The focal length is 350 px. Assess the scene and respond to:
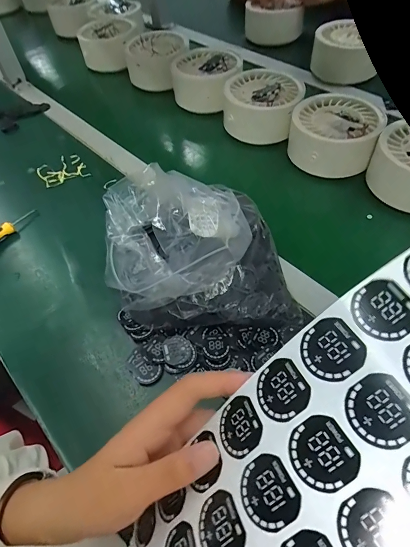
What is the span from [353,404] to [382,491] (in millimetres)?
35

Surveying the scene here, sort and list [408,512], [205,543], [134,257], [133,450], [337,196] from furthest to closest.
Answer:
[337,196] > [134,257] > [133,450] > [205,543] > [408,512]

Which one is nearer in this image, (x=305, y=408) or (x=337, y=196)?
(x=305, y=408)

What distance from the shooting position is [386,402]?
155 mm

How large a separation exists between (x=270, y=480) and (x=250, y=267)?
0.25 meters

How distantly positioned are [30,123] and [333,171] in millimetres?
582

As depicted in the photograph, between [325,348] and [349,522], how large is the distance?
0.07m

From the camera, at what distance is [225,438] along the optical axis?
192mm

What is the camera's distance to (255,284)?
1.275 feet

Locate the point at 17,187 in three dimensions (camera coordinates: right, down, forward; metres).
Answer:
(-0.328, -0.150, 0.610)

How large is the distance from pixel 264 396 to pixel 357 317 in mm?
63

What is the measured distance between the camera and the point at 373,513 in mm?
144

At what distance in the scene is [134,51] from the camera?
2.390 feet

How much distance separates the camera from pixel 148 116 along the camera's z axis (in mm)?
810

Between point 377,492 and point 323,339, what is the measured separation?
6.7cm

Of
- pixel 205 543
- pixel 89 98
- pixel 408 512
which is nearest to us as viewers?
pixel 408 512

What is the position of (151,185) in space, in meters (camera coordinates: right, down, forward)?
(-0.063, -0.104, 0.412)

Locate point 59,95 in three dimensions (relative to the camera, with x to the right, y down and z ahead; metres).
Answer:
(-0.351, -0.429, 0.841)

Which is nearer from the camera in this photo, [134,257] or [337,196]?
[134,257]

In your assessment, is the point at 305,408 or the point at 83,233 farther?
the point at 83,233

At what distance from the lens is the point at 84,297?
18.01 inches

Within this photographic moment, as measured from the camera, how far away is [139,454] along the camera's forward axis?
0.20 m

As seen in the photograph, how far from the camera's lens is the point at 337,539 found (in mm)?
145
